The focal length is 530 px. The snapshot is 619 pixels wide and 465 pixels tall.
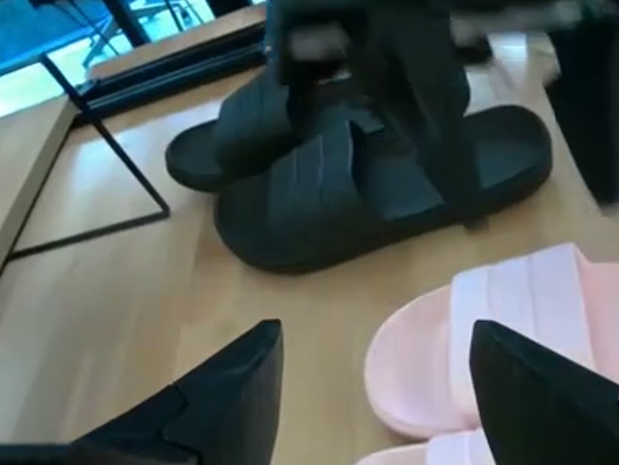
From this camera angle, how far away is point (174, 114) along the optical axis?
0.66 meters

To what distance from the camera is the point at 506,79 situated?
478mm

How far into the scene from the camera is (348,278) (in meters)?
0.40

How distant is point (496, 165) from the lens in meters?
0.38

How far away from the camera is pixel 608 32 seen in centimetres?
20.1

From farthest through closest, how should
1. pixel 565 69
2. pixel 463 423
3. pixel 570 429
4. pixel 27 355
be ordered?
1. pixel 27 355
2. pixel 463 423
3. pixel 565 69
4. pixel 570 429

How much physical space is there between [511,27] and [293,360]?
0.25 metres

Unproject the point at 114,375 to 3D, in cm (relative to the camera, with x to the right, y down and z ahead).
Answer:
(-15.4, 11.3, 41.8)

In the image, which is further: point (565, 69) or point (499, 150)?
point (499, 150)

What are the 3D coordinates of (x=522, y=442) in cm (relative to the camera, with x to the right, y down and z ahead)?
(3.2, 3.1, 7.6)

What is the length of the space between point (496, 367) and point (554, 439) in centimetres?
1.8

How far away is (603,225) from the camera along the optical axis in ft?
1.14

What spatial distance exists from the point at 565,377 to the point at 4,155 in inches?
16.53

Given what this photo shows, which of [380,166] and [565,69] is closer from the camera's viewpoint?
[565,69]

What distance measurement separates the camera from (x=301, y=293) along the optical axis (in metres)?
0.40

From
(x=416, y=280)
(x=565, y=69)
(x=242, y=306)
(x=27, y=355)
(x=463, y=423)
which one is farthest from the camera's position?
(x=27, y=355)

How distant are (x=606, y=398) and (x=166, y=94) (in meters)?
0.69

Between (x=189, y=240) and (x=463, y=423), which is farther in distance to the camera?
(x=189, y=240)

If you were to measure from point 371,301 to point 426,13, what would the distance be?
0.23 m

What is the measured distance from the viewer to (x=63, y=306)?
1.629ft

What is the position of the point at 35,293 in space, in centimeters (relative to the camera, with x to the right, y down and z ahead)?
(-26.9, 6.0, 52.5)

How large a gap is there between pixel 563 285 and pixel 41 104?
40.4cm

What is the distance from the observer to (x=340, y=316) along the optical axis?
0.38 meters
